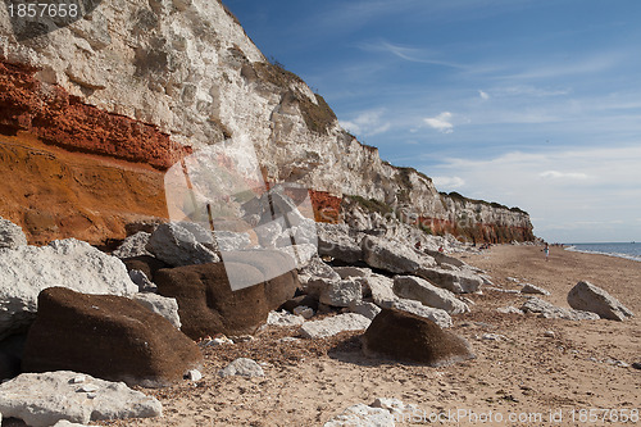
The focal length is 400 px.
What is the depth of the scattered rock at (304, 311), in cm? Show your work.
Edge pixels: (293, 309), (313, 315)
True span ≈ 37.4 cm
Span in pixels = √((313 - 293)² + (315 - 309)²) = 21 px
Depth = focal length · true span / span in pixels = 400 · 37.4 / 21 = 712.4 cm
